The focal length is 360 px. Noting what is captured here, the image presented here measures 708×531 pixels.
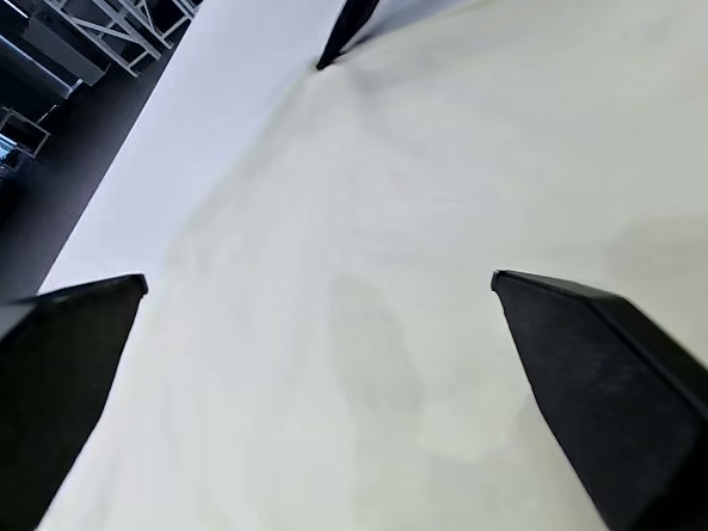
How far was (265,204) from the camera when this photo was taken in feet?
0.790

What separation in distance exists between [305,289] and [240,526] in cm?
9.9

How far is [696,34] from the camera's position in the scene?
0.123 metres

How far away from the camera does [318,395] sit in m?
0.142

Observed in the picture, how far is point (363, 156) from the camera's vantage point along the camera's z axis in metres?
0.203

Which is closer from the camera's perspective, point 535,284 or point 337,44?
point 535,284

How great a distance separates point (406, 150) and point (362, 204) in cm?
3.5

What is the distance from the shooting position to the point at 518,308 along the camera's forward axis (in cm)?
8.6

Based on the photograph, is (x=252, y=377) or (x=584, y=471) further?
(x=252, y=377)

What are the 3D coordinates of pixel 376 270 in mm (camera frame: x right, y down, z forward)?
(10, 2, 157)

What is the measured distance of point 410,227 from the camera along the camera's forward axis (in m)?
0.158

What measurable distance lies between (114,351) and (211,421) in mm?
102

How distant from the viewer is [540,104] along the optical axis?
148 millimetres

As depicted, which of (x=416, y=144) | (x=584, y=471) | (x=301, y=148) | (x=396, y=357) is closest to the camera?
(x=584, y=471)

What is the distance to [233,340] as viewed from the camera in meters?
0.189

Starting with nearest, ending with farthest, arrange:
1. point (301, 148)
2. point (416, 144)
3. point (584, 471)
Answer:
point (584, 471), point (416, 144), point (301, 148)

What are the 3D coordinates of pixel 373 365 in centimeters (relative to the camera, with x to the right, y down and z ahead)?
(0.7, 3.8, 13.4)

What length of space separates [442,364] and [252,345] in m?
0.100

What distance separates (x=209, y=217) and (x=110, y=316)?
0.211 metres

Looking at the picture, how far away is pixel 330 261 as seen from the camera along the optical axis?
0.177 m

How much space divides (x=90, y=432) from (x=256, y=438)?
8.6 centimetres

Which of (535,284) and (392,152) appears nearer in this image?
(535,284)

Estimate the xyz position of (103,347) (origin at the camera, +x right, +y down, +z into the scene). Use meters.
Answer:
(-0.056, 0.018, 0.079)
